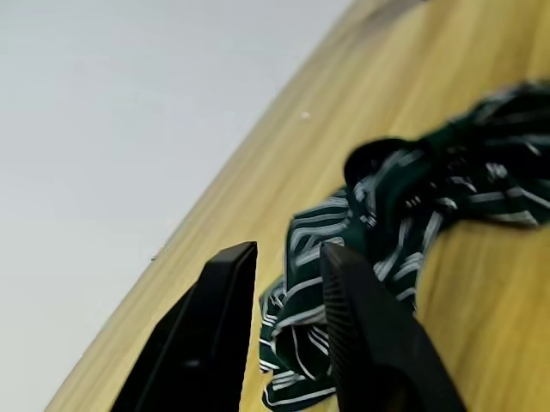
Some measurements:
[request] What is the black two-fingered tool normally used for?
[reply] It is used for gripping and picking up objects.
[request] Estimate how far from the lens the cloth at (x=405, y=215) is. Write numbers in words.
[reply] Eighteen centimetres
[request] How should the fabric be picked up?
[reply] Pinch a fold and lift gently.
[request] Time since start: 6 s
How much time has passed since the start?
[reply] 6 seconds have passed since the start.
[request] Given 99 centimetres, is point (x=93, y=361) nearer the camera than that? (yes/no)
[reply] Yes
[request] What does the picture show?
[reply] A black gripper is reaching toward a bunched, dark green cloth with white stripes on a wooden surface.
